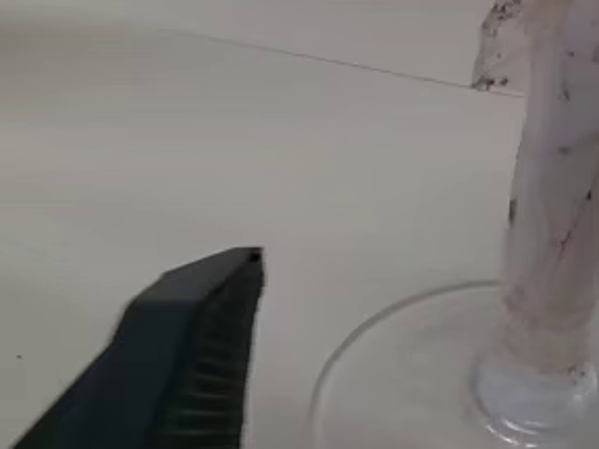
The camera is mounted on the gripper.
1. Which is further off, the point at x=583, y=188 or the point at x=414, y=265? Return JSON.
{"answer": "point at x=414, y=265"}
2. Let me know the depth of the point at x=98, y=285. Answer in centimetres. Return JSON.
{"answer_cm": 16.5}
3. Tell me which of the point at x=337, y=327 and the point at x=127, y=175 is more distant from the lens. Return JSON.
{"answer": "point at x=127, y=175"}
4. From the camera's point of view, is the point at x=585, y=383 or the point at x=587, y=90 farther away? Return JSON.
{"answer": "point at x=585, y=383"}
5. Please determine how far apart the point at x=585, y=383 and the point at x=583, y=188 are. Answer in centimetres. Return JSON.
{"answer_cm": 5.3}
6. Roughly how far is the point at x=127, y=175 from the point at x=587, y=90 in the actual scene, in centimetres? Return JSON.
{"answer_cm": 13.4}
